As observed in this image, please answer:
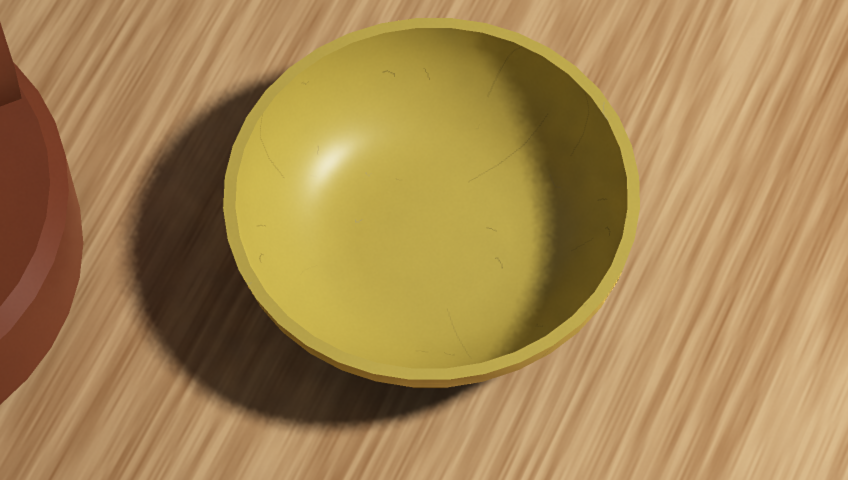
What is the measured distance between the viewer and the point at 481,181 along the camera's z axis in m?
0.697

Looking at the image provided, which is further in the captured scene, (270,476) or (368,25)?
(368,25)

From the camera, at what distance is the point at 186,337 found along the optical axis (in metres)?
0.682

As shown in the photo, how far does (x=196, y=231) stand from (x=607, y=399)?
11.4 cm

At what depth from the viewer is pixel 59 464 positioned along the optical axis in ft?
2.187

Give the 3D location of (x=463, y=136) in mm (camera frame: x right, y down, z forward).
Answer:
(10, -27, 702)

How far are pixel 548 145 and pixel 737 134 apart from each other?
2.01 inches

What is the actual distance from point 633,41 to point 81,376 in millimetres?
171

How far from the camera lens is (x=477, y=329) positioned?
0.677 meters

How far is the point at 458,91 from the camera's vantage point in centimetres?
70.2

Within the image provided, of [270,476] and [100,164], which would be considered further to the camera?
[100,164]

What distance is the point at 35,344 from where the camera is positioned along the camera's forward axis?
2.190ft

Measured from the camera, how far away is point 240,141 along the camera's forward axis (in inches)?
26.62

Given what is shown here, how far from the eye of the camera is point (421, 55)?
698mm

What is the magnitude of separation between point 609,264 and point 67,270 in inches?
5.25

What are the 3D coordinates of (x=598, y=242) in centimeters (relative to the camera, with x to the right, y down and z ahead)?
(4.3, 0.1, 67.7)

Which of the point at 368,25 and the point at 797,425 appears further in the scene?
the point at 368,25
